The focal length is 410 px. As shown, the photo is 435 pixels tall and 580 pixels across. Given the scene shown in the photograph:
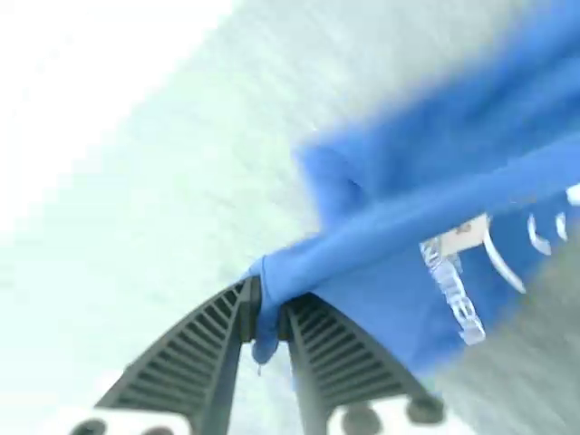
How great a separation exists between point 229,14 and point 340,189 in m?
0.209

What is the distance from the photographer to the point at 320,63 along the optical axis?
1.104 ft

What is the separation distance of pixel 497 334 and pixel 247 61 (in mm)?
291

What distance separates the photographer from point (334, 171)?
302 millimetres

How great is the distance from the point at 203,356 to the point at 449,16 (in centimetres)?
30.5

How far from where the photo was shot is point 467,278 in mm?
244

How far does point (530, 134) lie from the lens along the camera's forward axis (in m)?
0.252

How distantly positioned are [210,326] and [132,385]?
2.6 cm

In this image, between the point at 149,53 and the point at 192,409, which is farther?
the point at 149,53

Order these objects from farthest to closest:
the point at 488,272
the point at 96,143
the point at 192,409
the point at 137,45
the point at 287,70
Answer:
the point at 96,143 → the point at 137,45 → the point at 287,70 → the point at 488,272 → the point at 192,409

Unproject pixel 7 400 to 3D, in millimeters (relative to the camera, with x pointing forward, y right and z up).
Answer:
(417, -288, -187)

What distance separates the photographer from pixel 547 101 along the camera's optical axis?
0.820 ft

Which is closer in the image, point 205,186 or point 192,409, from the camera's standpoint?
point 192,409

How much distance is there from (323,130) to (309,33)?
3.44 inches

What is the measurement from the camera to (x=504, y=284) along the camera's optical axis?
0.808 ft

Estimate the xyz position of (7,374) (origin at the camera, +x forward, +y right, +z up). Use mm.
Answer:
(423, -291, -163)

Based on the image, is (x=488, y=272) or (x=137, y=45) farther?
(x=137, y=45)

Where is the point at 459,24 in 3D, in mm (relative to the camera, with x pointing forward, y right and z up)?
(297, 124, 140)

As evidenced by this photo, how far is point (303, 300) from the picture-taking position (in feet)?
0.405

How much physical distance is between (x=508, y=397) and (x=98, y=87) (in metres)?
0.425

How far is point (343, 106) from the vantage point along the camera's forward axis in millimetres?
324

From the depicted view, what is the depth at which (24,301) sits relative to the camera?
0.433 meters

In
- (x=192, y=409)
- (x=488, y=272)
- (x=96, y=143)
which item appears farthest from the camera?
(x=96, y=143)
